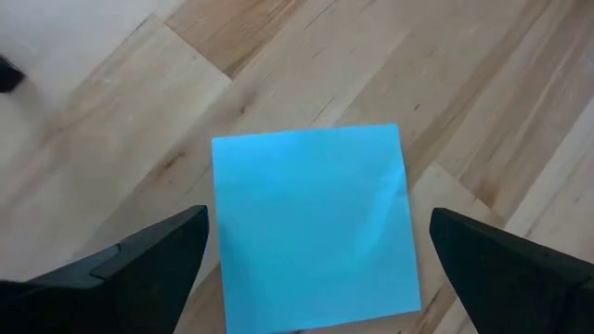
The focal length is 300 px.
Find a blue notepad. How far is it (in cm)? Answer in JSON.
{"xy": [318, 264], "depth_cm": 11.5}
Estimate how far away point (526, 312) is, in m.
0.069
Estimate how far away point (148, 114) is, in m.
0.117
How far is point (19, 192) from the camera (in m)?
0.109
